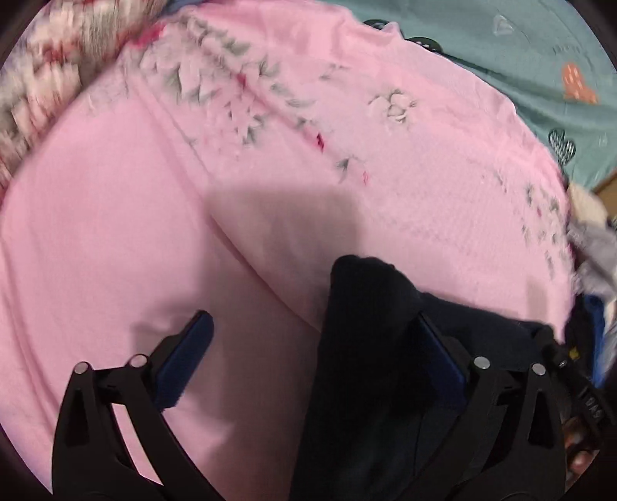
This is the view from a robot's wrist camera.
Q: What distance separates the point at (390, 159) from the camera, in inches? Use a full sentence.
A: The point at (390, 159) sits 6.9 in from the camera.
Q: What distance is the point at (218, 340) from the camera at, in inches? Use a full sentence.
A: The distance from the camera to the point at (218, 340) is 4.3 in.
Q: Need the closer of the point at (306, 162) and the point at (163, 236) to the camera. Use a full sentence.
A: Looking at the point at (306, 162) and the point at (163, 236), the camera sits closer to the point at (163, 236).
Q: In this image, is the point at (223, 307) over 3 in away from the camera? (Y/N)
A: Y.
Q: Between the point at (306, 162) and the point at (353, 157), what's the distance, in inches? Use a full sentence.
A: A straight line from the point at (306, 162) to the point at (353, 157) would be 1.5 in long.
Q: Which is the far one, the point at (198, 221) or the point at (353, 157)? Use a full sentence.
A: Of the point at (198, 221) and the point at (353, 157), the more remote from the camera is the point at (353, 157).
